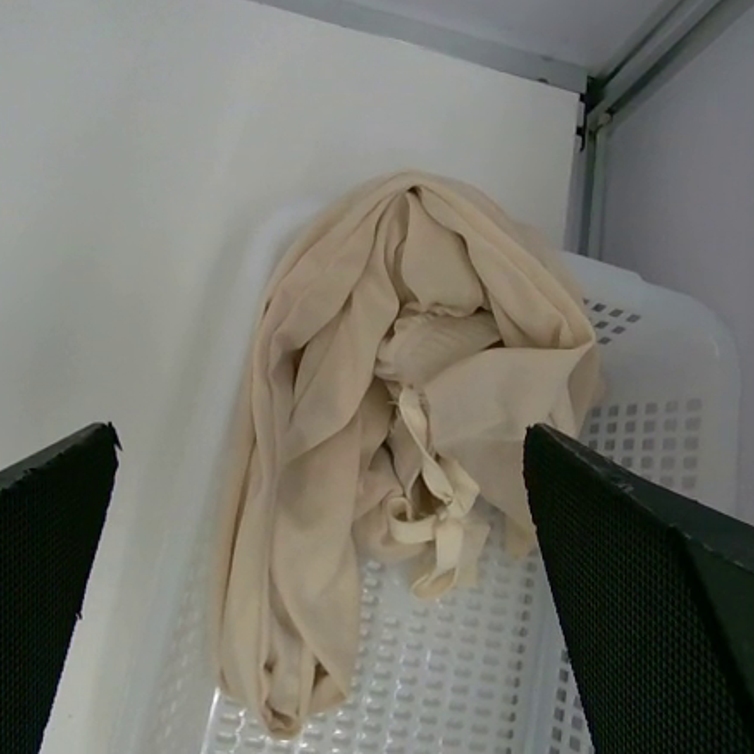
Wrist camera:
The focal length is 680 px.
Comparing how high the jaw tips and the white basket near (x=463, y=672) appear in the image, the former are higher.
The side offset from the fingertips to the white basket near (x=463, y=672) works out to 8.1 centimeters right.
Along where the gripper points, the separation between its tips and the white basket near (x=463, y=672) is 2.6 centimeters.
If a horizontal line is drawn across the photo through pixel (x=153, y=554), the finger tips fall above it.
